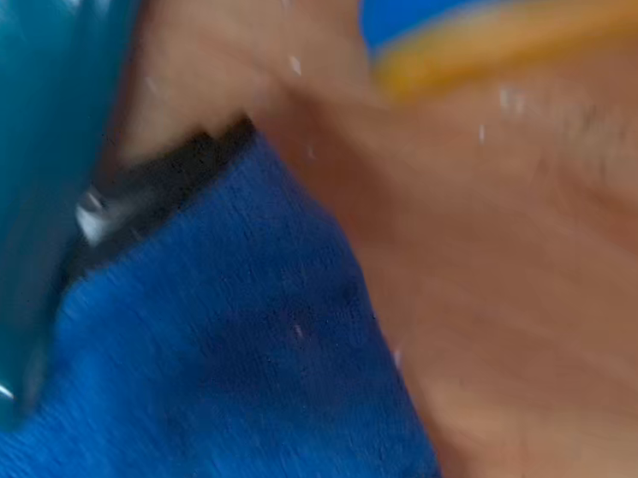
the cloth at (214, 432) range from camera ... 15.0cm
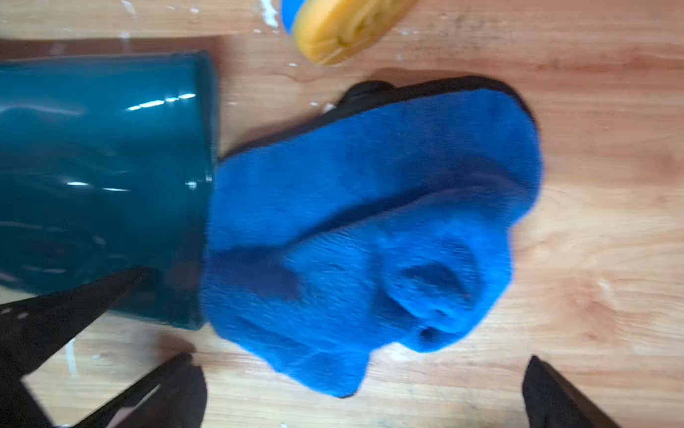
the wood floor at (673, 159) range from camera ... 18.2cm
